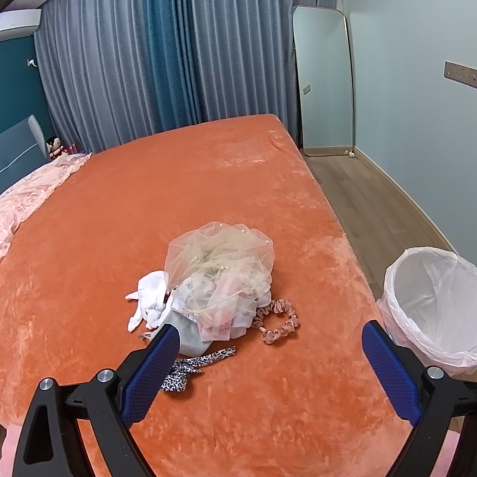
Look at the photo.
- The pink spotted scrunchie near (278, 305) — how wide is it in reality?
[A] 61 millimeters
[B] 112 millimeters
[C] 18 millimeters
[D] 33 millimeters
- [A] 61 millimeters
- Straight-line distance, the pink spotted scrunchie near (278, 305) to the orange plush bed cover near (293, 422)?
[A] 179 millimeters
[B] 360 millimeters
- [A] 179 millimeters
- Which is further into the scene, the pink spotted scrunchie near (278, 305) or the orange plush bed cover near (293, 422)?
[A] the pink spotted scrunchie
[B] the orange plush bed cover
- [A] the pink spotted scrunchie
